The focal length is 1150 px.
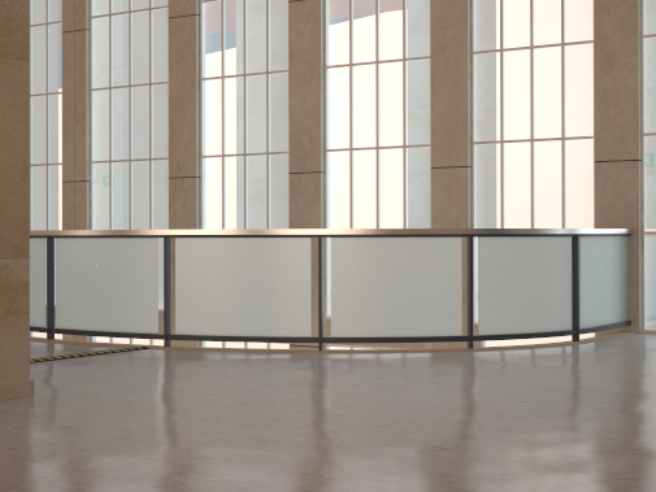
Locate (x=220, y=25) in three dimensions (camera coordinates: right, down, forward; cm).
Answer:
(-230, -472, 2465)

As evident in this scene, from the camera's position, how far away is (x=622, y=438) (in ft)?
30.8

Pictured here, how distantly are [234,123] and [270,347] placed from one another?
4784 mm

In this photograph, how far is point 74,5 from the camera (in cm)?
2693

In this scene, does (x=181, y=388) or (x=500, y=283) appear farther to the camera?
(x=500, y=283)

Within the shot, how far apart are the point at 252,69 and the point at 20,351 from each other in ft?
42.8

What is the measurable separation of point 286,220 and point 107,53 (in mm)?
6391

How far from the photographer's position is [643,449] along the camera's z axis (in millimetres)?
8866

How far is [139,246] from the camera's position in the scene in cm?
1748

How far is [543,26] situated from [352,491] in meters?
14.5

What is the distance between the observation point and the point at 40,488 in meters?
7.75

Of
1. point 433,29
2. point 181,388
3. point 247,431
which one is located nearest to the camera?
point 247,431

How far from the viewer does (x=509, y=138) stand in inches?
820

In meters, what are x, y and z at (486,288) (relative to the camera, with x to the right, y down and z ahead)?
(2.32, 0.63, 16.73)

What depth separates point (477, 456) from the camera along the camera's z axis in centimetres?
869

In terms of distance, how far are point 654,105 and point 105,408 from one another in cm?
1175

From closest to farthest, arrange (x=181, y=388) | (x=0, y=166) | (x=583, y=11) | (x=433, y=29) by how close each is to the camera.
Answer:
(x=0, y=166)
(x=181, y=388)
(x=583, y=11)
(x=433, y=29)

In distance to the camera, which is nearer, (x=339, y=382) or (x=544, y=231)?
(x=339, y=382)

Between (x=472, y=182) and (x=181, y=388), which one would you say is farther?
(x=472, y=182)

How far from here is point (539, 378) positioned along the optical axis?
13.3 m

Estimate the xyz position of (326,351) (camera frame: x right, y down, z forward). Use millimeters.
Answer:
(-13, 1502, 16463)

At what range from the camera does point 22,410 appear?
11.2 metres

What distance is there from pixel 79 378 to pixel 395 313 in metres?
4.83
